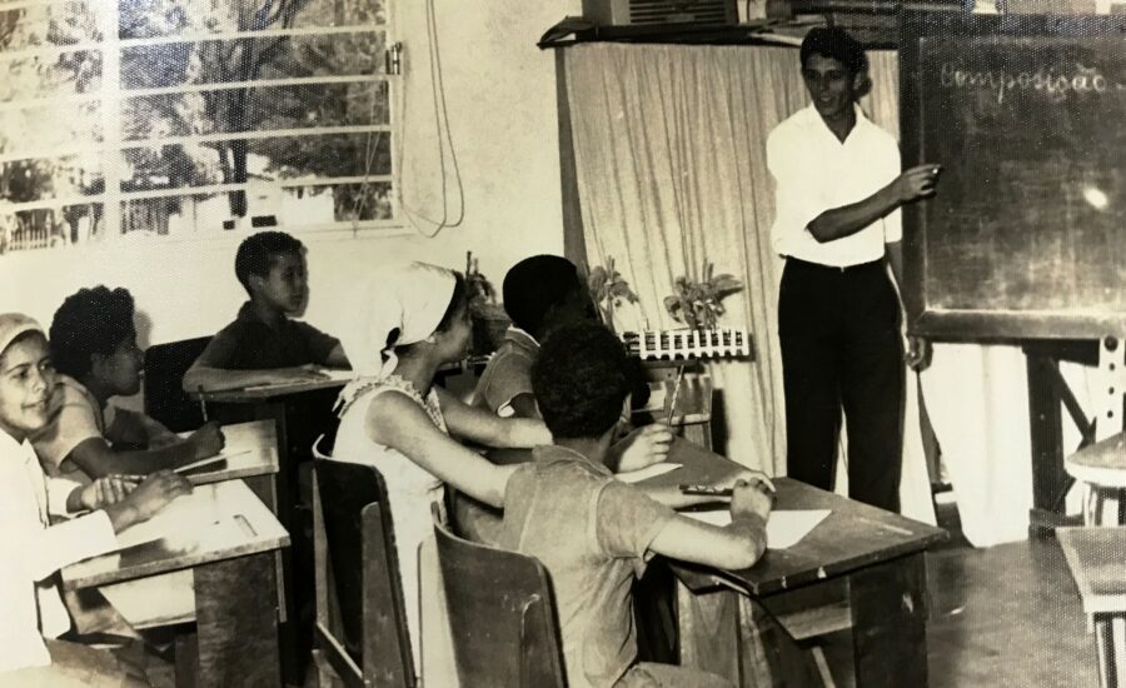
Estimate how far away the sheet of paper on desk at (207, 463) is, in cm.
259.2
